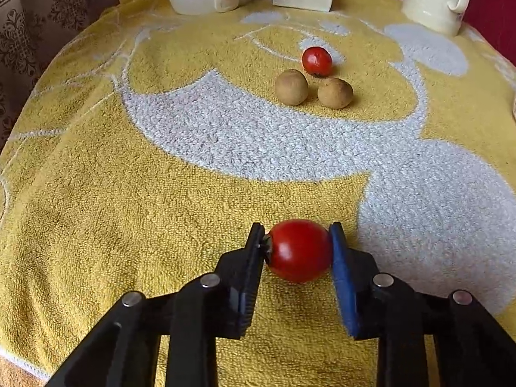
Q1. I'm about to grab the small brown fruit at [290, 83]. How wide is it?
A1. approx. 2.6 cm

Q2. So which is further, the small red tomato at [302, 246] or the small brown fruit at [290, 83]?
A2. the small brown fruit

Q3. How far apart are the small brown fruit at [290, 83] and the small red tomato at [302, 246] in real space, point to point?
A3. approx. 13.0 cm

